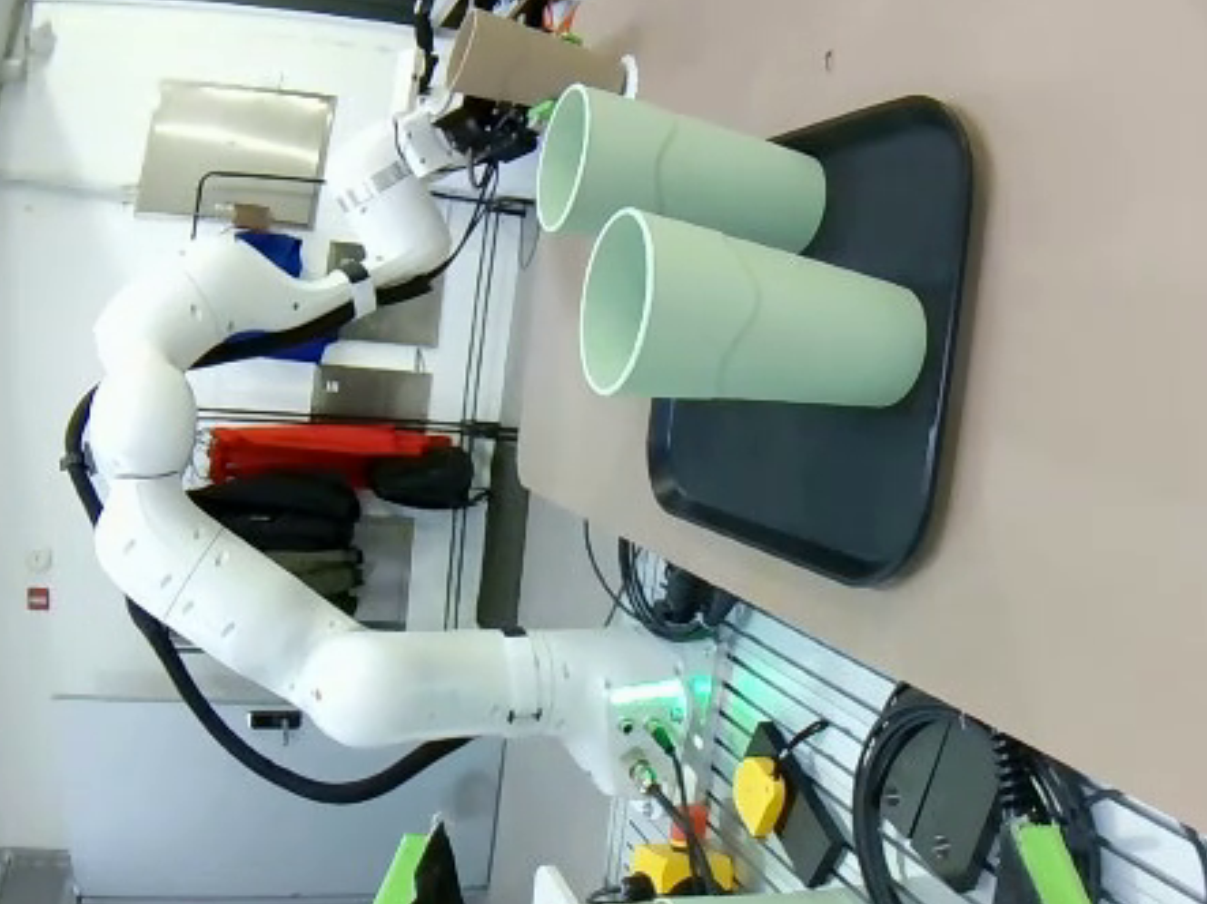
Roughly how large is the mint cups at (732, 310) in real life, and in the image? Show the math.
Physical size ≈ 17.5 cm
Edges: (580, 299), (925, 325)
Size in the image = √((925 - 580)² + (325 - 299)²) = 346 px
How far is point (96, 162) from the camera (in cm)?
335.1
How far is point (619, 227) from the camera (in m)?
0.451
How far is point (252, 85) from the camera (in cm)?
357.5
